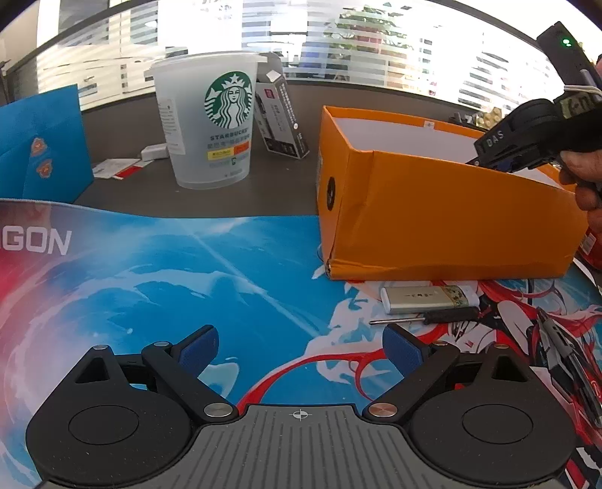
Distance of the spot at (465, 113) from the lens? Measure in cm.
42.0 cm.
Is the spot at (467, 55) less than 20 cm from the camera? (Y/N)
N.
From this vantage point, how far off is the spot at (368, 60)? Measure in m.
0.387 m.
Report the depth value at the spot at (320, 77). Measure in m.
0.412 m.
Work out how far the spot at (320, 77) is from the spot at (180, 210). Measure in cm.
32.9 cm.
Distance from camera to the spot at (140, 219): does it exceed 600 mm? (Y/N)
N.
